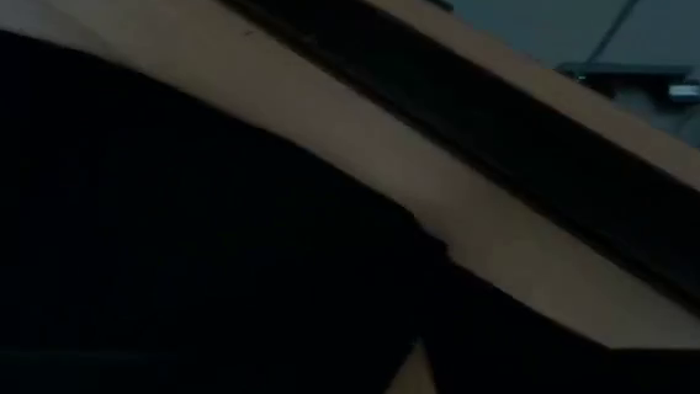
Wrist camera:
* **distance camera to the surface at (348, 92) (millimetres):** 131
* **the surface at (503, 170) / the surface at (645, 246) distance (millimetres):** 39
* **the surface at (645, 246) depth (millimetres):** 103
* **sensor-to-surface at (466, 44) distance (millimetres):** 108
